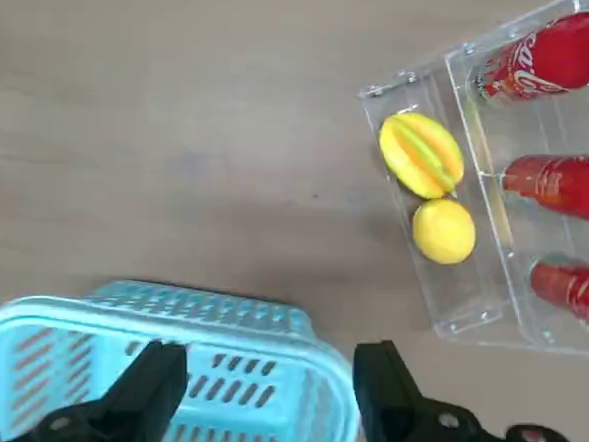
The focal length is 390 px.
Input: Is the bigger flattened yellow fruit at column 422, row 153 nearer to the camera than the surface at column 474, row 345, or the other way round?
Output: The bigger flattened yellow fruit at column 422, row 153
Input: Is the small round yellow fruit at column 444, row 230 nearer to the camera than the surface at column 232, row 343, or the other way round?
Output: The surface at column 232, row 343
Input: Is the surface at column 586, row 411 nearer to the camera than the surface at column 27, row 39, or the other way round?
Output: The surface at column 27, row 39
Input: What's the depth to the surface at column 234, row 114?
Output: Approx. 18.0 inches
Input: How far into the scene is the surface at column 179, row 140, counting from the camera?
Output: Approx. 18.2 inches
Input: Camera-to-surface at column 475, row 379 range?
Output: Approx. 20.0 inches
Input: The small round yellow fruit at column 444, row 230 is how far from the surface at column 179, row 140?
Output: Approx. 12.4 inches
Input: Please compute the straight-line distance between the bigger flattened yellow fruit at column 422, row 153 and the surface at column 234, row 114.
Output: Approx. 8.5 inches
